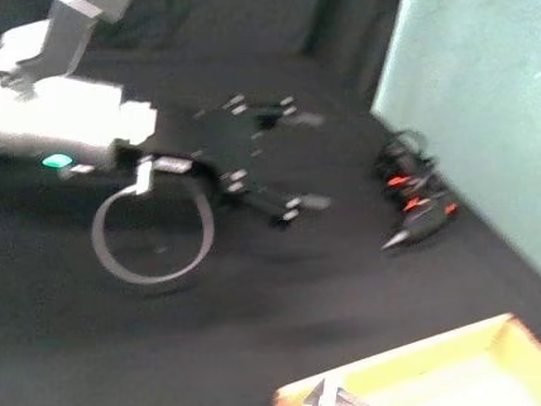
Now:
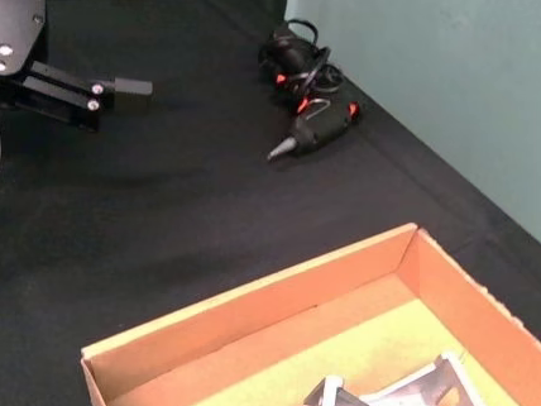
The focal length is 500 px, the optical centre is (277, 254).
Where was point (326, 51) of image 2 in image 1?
[433, 160]
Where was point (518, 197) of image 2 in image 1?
out of view
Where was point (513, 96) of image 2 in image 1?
out of view
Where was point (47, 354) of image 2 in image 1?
[235, 388]
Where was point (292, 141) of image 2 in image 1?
[403, 234]
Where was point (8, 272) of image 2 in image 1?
[201, 323]
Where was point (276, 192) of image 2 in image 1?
[390, 276]
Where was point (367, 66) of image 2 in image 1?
[447, 154]
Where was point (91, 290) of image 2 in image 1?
[260, 342]
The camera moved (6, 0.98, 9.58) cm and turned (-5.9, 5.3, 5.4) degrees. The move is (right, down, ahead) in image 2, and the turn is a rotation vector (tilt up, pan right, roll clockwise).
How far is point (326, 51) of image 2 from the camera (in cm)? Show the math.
Same point in image 1: (433, 160)
Lens distortion: small
Corrected for the turn = (433, 160) rotated by (5.9, -5.3, -5.4) degrees = (375, 96)
Disparity in x = 375 - 326 = 49 px
Pixels from centre = 375 - 277 = 98 px
Depth = (focal length * move right - pixels from centre * move ahead) / disparity = (500 * 6 - 98 * 9.58) / 49 = (3000 - 938.84) / 49 = 2061.16 / 49 = 42.1 cm
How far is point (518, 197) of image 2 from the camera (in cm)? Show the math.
Same point in image 1: out of view, so can't triangulate
Estimated depth: about 68.3 cm
